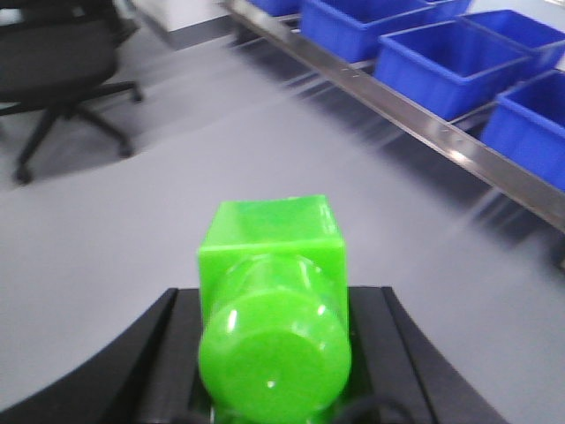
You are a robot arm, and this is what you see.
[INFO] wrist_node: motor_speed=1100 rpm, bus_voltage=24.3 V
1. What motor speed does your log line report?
The log line reports a motor speed of 1100 rpm.
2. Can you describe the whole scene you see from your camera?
I'm looking across a smooth grey floor, with something bright green and shiny close to the camera between dark shapes at the bottom edge. In the blurry background there is a black office chair on casters at the upper left. Blue open bins sit along a metallic rail at the upper right.
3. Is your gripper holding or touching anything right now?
It appears to be holding a bright green object with a rounded front between its dark fingers.
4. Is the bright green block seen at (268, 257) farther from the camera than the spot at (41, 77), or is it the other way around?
The spot at (41, 77).
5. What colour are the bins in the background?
Blue.
